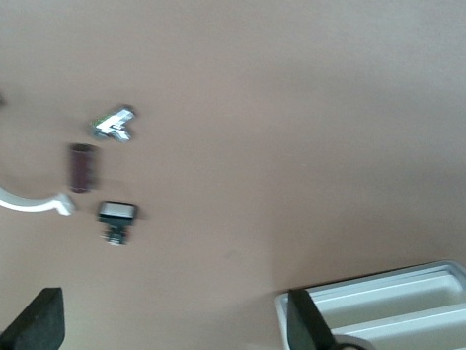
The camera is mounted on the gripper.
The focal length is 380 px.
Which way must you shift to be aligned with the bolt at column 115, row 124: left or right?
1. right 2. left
2
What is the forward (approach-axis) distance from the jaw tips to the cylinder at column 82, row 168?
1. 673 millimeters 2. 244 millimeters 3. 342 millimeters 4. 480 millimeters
3
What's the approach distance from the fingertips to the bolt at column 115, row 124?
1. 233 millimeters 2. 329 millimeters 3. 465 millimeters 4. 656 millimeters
2
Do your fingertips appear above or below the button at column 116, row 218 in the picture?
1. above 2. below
2
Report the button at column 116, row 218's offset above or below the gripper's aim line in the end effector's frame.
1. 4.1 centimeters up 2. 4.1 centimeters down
2
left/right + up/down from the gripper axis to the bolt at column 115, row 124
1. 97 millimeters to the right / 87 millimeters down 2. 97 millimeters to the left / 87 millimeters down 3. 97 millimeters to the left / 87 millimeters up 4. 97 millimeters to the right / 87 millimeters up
3
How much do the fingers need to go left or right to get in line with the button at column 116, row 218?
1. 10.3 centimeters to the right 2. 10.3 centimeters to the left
2
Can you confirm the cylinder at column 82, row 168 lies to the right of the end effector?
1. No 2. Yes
1
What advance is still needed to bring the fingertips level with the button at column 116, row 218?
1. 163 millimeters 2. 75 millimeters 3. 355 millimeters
3
